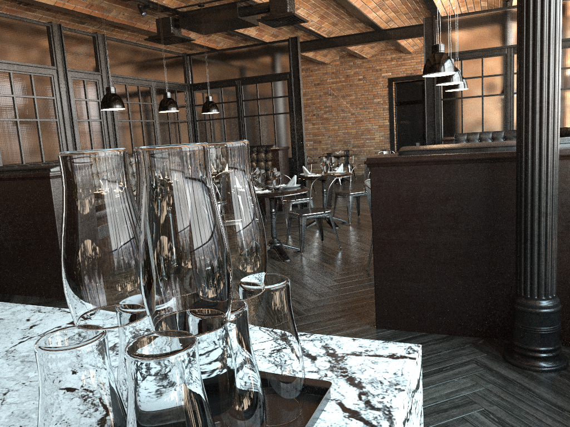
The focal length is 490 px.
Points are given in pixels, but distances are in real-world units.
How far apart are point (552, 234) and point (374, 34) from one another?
9.21m

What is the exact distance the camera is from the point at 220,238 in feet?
1.80

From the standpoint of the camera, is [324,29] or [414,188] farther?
[324,29]

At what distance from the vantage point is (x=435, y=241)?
309 centimetres

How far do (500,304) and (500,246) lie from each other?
1.21 ft

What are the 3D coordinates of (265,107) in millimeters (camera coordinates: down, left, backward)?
(-2010, 373, -9309)

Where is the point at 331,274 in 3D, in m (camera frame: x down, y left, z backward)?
(0.58, -0.44, -4.71)

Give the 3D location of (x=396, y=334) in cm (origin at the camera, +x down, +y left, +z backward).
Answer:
(79, -72, -322)

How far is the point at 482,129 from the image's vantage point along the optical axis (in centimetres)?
795

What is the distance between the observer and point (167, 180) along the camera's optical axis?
0.52 m

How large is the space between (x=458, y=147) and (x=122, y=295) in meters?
2.88

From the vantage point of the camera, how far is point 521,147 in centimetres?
256

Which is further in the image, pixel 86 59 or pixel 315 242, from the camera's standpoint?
pixel 86 59

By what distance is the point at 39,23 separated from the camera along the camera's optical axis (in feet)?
21.6

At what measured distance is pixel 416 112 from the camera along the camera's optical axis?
1488 cm

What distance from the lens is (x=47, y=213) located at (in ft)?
14.3

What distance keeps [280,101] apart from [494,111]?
3683 millimetres

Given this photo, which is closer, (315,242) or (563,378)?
(563,378)

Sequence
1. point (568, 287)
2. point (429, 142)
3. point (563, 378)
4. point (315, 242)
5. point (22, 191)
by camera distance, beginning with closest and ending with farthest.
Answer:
point (563, 378)
point (568, 287)
point (22, 191)
point (315, 242)
point (429, 142)

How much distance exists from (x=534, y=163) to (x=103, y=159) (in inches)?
97.0

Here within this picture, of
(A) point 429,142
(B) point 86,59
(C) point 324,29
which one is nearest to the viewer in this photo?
(B) point 86,59

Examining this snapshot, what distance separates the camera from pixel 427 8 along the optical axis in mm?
9231

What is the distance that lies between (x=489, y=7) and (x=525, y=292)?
9034 millimetres
